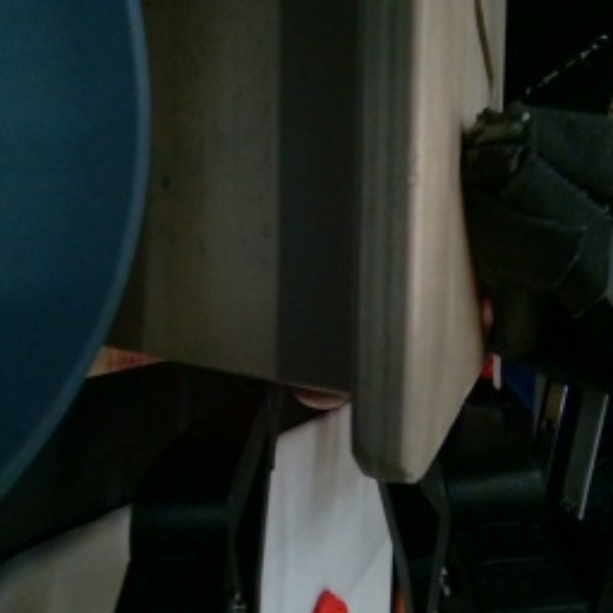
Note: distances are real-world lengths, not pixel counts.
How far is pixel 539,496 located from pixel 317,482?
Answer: 19.2 cm
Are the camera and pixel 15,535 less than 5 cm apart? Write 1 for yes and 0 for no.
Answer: 0
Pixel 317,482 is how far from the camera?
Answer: 25.2 cm
